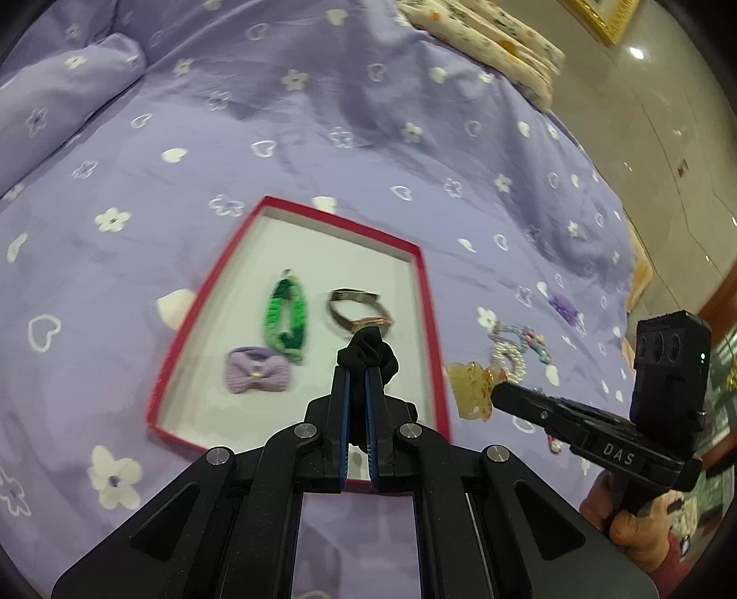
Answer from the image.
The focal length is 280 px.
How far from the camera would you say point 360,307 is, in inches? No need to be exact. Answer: 12 in
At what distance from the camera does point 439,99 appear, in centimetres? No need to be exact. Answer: 45 cm
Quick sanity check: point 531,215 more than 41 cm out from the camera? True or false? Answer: true
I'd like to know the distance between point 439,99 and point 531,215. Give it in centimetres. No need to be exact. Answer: 34 cm
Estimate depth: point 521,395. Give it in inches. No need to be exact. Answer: 6 in
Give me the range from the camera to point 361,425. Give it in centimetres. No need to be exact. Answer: 11 cm
